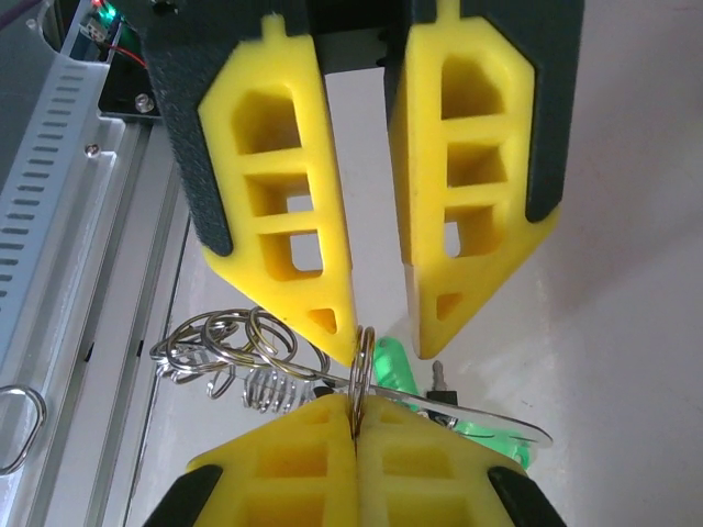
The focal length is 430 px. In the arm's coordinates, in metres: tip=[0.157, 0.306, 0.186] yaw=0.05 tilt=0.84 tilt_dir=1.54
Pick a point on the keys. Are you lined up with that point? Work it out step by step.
Keys: at (392, 371)
Spot straight below the gripper: (327, 425)
Error right in the image ≈ 0.036 m
Error up in the image ≈ 0.029 m
Image right, in the arm's axes = (cos(yaw), sin(yaw)) = (cos(0.05), sin(0.05)) = (0.999, 0.050)
Image up, in the arm's axes = (-sin(yaw), cos(yaw)) = (-0.050, 0.999)
Move = error right × image right + error up × image up = 0.036 × (0.999, 0.050) + 0.029 × (-0.050, 0.999) = (0.035, 0.031) m
New position = tip + move = (0.157, 0.306) + (0.035, 0.031) = (0.192, 0.337) m
Distance to move = √(0.035² + 0.031²) = 0.047 m
Lined up (within 0.02 m)? 0.047 ≥ 0.02, so no
